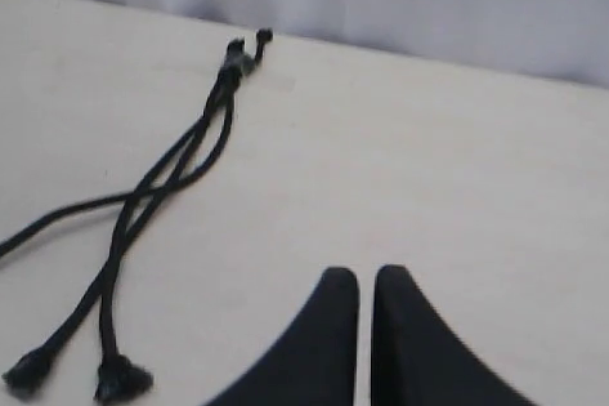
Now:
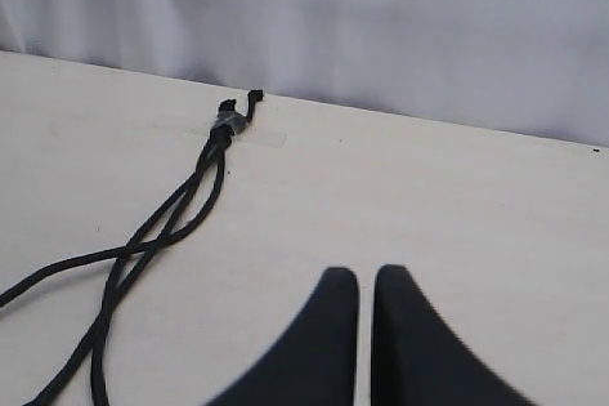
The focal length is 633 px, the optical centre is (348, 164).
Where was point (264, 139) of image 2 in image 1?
[273, 82]
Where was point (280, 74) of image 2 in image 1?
[288, 11]
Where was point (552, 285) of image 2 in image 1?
[565, 235]
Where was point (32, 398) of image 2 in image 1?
[41, 344]
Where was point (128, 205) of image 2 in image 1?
[135, 149]
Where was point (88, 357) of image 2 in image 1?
[97, 303]
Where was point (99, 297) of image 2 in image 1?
[108, 242]
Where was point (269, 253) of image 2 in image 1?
[278, 199]
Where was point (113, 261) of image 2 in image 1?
[121, 206]
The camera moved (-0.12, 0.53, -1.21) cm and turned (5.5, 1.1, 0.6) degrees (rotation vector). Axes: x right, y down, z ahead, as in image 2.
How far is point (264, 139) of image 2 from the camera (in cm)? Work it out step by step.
Match in image 1: (273, 82)
Lens distortion: small
Without the rotation = (273, 82) rotated by (-5.5, -1.1, -0.6) degrees = (261, 144)
Disparity in y = 144 − 139 = 5 px, too small to triangulate
Estimated depth ≈ 64.2 cm
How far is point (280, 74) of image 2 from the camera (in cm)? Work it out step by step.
Match in image 1: (288, 11)
Lens distortion: small
Without the rotation = (288, 11) rotated by (-5.5, -1.1, -0.6) degrees = (276, 74)
Disparity in x = 276 − 280 = -4 px, too small to triangulate
Estimated depth ≈ 74.3 cm
